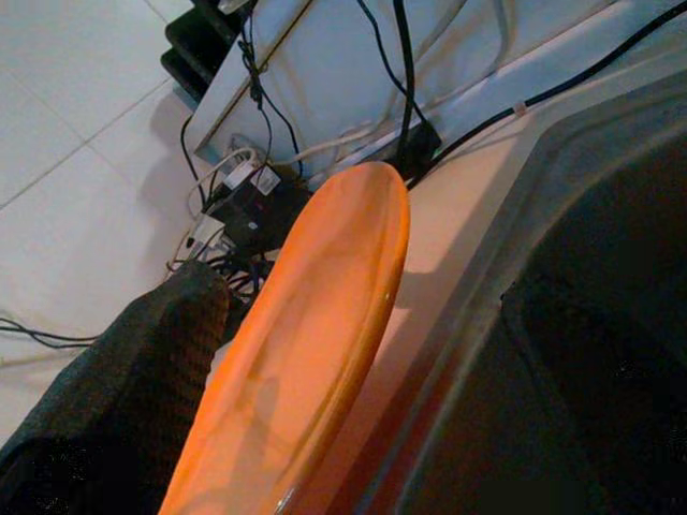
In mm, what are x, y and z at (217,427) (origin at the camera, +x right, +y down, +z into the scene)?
(-64, 88, 220)

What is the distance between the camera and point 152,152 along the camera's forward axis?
77.9cm

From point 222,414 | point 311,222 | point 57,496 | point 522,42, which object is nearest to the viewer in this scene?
point 57,496

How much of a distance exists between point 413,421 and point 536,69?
0.977 feet

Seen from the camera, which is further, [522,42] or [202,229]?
[202,229]

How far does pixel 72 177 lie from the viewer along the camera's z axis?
2.353ft

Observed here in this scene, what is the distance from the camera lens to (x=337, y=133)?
54.1cm

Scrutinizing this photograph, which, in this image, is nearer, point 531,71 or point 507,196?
point 507,196

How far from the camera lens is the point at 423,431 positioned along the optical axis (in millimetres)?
200

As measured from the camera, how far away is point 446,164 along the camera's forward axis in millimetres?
414

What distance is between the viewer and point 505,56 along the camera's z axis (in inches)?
14.34

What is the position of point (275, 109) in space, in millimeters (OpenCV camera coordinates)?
(-91, -196, 582)

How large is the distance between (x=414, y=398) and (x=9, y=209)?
0.73 meters

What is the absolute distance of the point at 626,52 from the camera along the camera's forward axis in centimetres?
30.4

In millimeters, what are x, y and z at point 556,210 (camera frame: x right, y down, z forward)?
(124, -26, 251)

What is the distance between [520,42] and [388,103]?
144 mm

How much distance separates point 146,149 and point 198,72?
0.19 metres

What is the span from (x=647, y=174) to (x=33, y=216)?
0.80 metres

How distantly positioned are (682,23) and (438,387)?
0.28 meters

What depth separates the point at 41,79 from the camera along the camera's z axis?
0.71 meters

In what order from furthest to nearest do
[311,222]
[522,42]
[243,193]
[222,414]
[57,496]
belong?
1. [243,193]
2. [522,42]
3. [311,222]
4. [222,414]
5. [57,496]

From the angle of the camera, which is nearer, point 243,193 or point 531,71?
point 531,71

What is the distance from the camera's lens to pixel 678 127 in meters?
0.23
